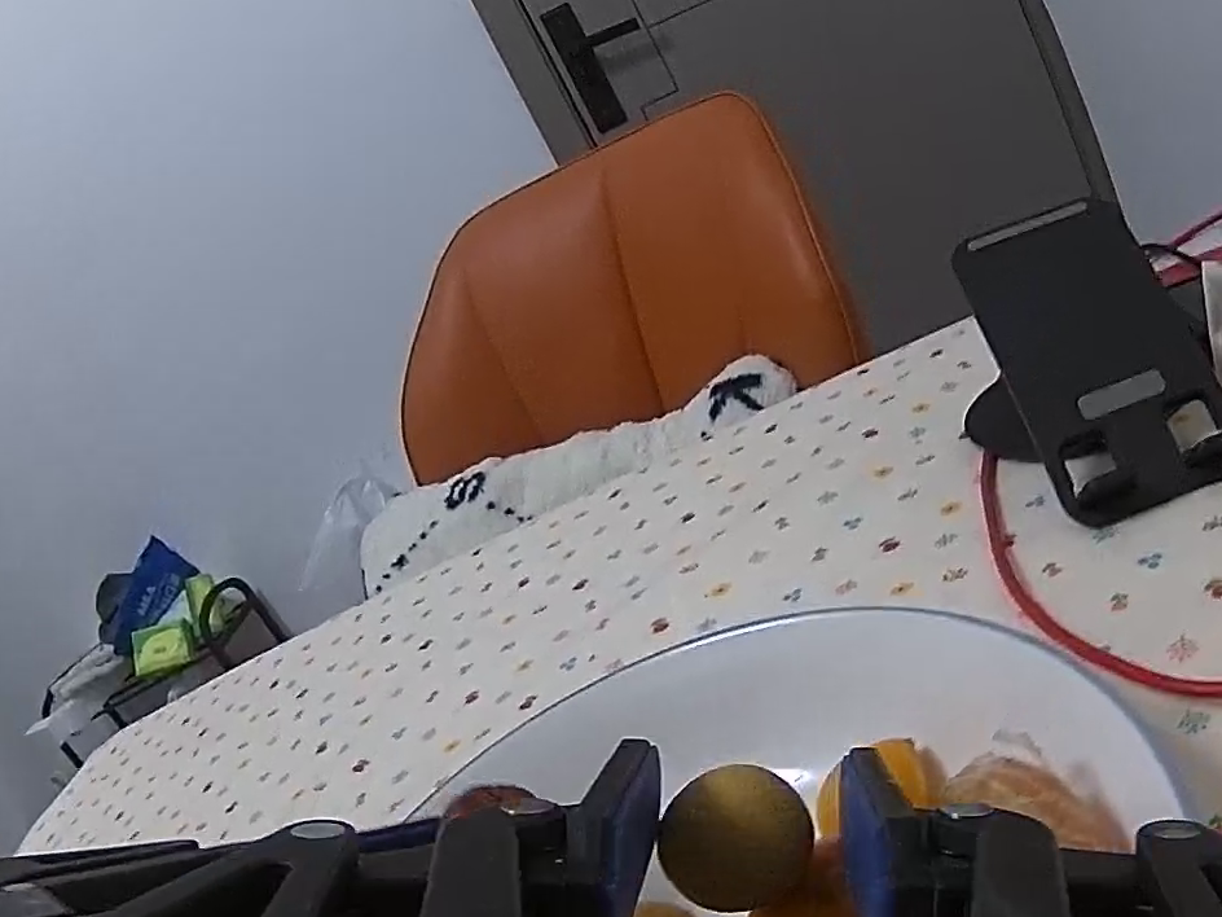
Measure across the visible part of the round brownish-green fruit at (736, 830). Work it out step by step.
Physical size ≈ 2.1 cm
Edges: (736, 764), (736, 912)
Apparent size = 912 - 764 = 148 px
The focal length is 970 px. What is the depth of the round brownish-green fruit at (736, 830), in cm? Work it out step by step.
Distance from the camera = focal length × physical size / apparent size = 970 × 2.1 / 148 = 13.8 cm
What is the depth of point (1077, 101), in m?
1.51
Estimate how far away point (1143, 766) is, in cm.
15.3
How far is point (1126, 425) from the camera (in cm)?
28.6
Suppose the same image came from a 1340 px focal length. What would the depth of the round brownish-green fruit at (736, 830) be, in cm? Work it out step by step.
Distance from the camera = focal length × physical size / apparent size = 1340 × 2.1 / 148 = 19.0 cm
